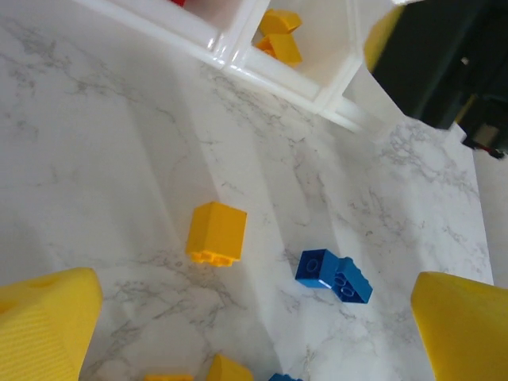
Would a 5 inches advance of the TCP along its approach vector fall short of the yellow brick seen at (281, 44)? Yes
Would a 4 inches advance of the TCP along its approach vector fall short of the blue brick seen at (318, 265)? Yes
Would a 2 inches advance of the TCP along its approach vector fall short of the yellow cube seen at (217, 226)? Yes
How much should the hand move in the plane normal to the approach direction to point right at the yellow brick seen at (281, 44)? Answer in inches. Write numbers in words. One inch to the right, two inches up
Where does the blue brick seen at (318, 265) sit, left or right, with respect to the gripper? Right
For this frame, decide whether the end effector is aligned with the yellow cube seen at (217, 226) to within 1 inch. No
